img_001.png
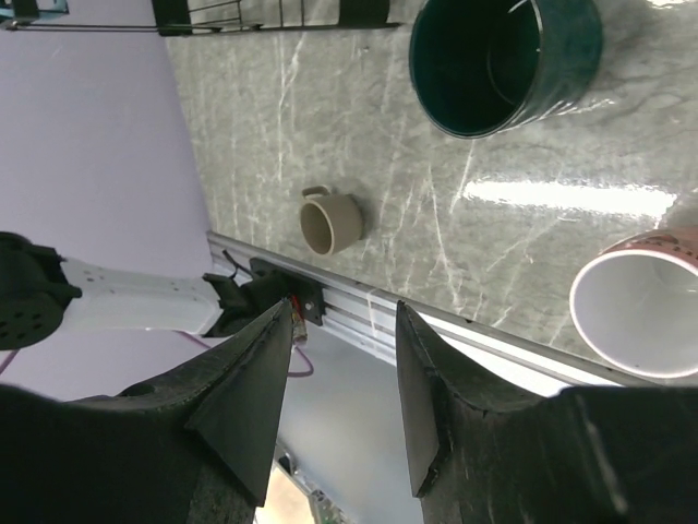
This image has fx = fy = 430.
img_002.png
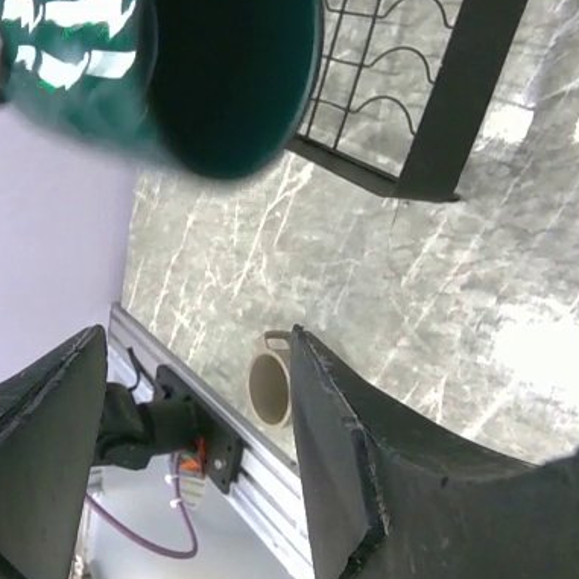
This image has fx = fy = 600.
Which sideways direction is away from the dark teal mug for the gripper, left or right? right
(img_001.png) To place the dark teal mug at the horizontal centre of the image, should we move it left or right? left
